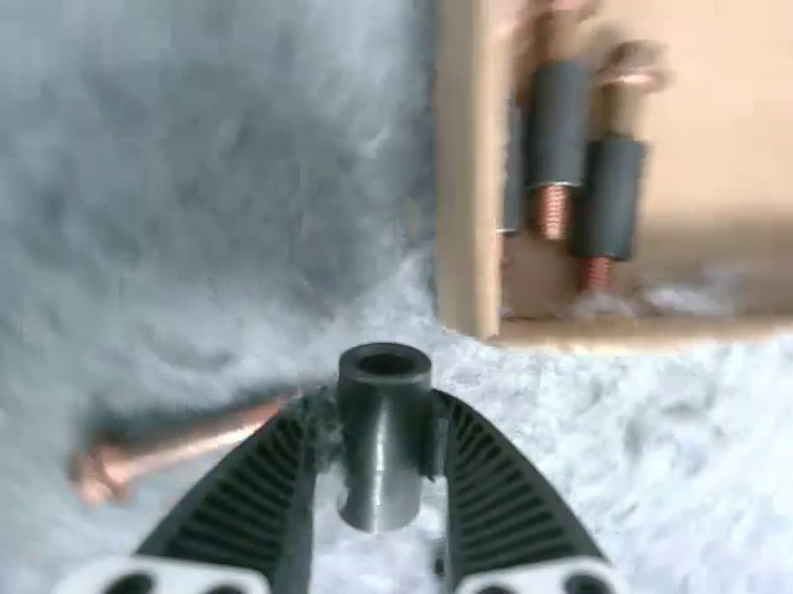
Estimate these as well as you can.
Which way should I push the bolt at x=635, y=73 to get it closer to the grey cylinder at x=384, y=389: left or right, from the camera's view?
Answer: left
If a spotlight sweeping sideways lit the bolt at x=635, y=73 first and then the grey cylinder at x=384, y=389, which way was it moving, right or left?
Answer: left
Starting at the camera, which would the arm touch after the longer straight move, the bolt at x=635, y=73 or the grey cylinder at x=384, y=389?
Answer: the bolt
